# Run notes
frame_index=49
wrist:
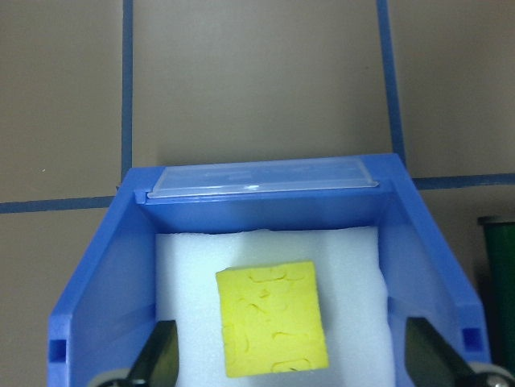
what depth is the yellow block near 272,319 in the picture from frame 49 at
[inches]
8.5
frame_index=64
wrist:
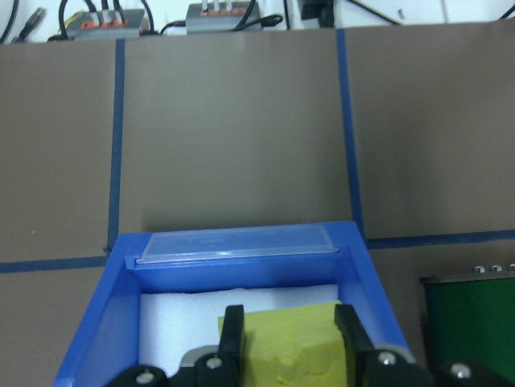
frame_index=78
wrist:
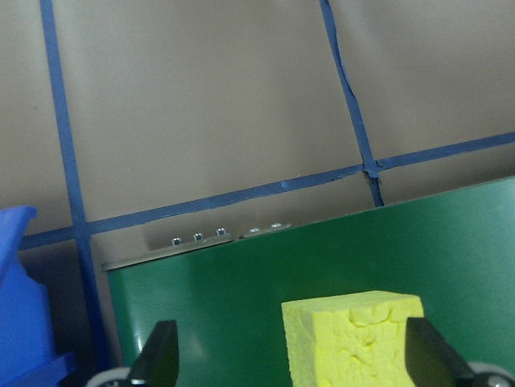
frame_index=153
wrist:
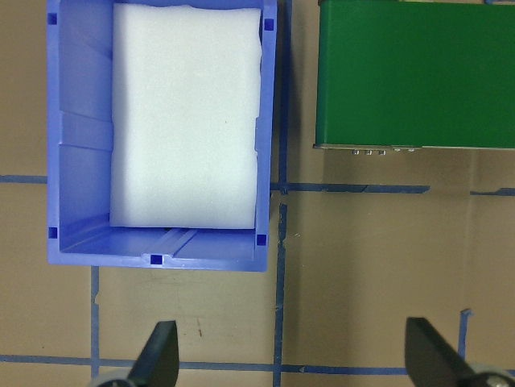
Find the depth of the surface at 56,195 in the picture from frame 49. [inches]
13.1
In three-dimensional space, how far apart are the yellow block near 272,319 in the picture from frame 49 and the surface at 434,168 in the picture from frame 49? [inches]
7.7
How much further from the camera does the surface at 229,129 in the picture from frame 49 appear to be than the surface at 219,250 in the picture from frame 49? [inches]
1.9
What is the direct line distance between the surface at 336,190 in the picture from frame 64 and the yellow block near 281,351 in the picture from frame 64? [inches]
10.1
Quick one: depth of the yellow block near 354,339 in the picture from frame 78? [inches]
6.7
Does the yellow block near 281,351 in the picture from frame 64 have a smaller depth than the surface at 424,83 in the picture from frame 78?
yes
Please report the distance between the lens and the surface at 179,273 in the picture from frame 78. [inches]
8.8
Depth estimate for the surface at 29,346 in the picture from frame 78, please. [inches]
9.0
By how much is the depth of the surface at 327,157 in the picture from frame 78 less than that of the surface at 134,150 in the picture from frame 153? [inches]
4.5
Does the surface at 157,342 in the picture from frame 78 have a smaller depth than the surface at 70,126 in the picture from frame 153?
yes
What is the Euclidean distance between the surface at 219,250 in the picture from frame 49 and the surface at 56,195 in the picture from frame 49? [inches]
6.6
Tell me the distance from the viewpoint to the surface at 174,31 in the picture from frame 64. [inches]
17.2
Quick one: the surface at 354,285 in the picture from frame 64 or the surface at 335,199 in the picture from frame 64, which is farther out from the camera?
surface at 335,199 in the picture from frame 64
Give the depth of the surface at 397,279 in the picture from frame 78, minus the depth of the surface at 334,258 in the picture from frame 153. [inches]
-9.5
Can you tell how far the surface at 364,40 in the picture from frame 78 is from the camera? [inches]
13.6
